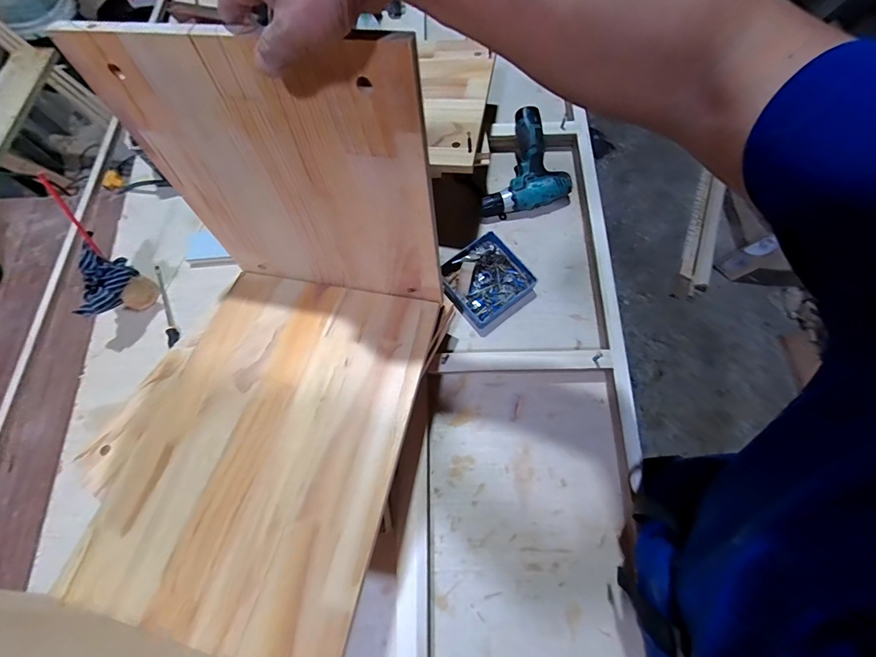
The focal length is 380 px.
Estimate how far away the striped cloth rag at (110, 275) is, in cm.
64.7
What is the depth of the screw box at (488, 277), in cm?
69.8
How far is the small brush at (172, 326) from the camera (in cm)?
71.8
